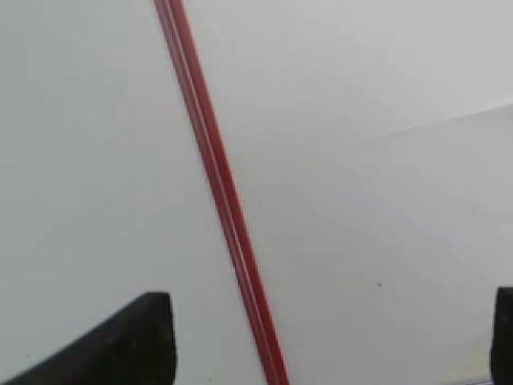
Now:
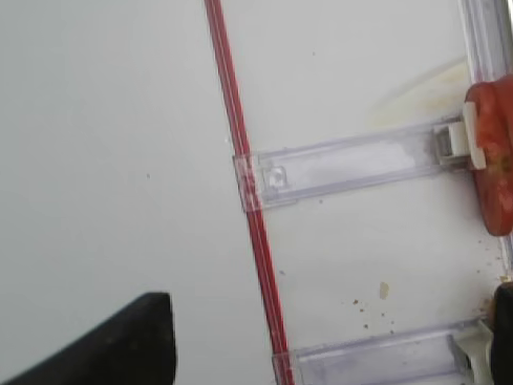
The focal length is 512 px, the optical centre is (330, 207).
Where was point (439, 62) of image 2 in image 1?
out of view
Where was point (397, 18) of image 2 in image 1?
[495, 237]
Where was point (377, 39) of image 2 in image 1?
[465, 265]
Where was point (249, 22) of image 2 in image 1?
[280, 248]
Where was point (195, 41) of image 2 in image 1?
[205, 275]
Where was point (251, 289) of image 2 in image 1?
out of view
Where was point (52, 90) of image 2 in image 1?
[16, 343]
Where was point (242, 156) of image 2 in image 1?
out of view
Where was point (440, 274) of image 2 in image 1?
out of view
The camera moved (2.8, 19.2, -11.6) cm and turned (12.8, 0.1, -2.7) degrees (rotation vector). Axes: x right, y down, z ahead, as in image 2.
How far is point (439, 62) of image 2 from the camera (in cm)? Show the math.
In image 1: out of view, so can't triangulate
Depth ≈ 33.9 cm
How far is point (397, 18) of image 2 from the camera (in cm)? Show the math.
In image 1: (495, 237)
Lens distortion: small
With the camera's turn undone = (495, 237) rotated by (-12.8, -0.1, 2.7) degrees = (496, 363)
Disparity in y = 363 - 18 = 345 px
Pixels from centre = 363 - 207 = 156 px
Depth = (focal length * move down - pixels from centre * move ahead) / disparity = (512 * 19.2 - 156 * (-11.6)) / 345 = (9830.4 - (-1809.6)) / 345 = 11640 / 345 = 33.7 cm
